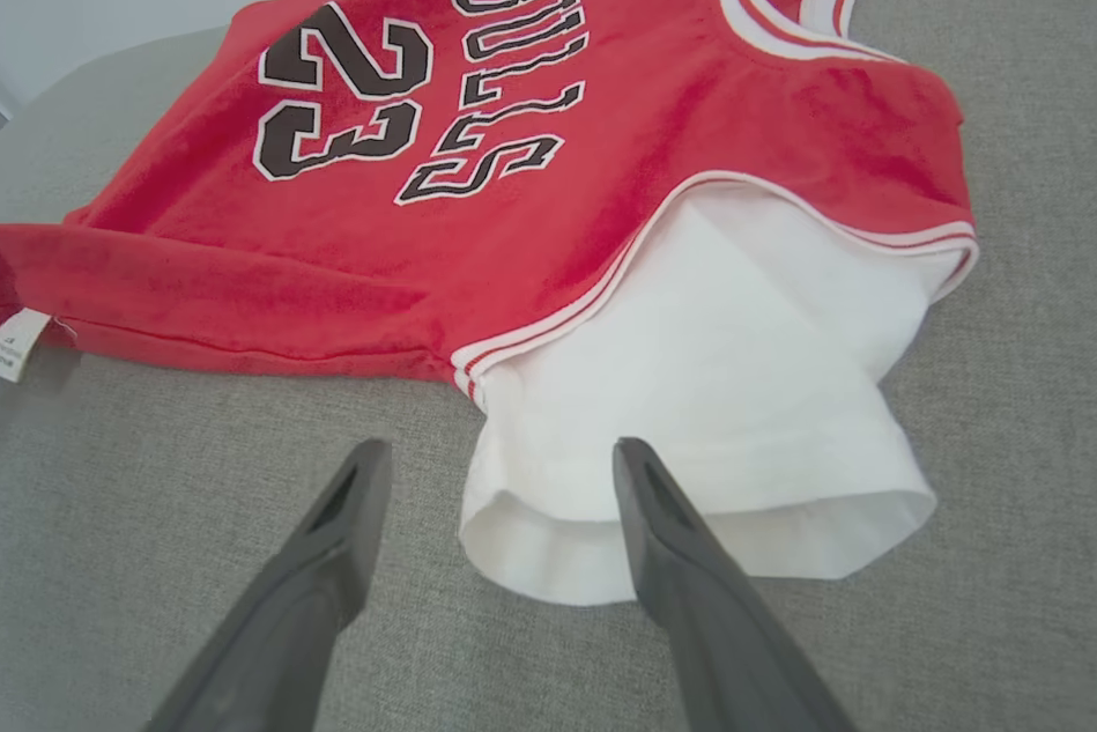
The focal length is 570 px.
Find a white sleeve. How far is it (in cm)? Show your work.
Location: (745, 340)
Opposite edges: (481, 375), (893, 419)
Size in pixels = √((893 − 481)² + (419 − 375)²) = 414 px
Real size ≈ 9.8 cm
Depth = focal length × real size / size in pixels = 570 × 9.8 / 414 = 13.5 cm
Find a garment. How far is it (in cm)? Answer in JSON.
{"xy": [575, 196], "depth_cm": 19.9}
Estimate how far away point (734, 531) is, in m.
0.14
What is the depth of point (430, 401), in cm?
19.0
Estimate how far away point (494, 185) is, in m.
0.22
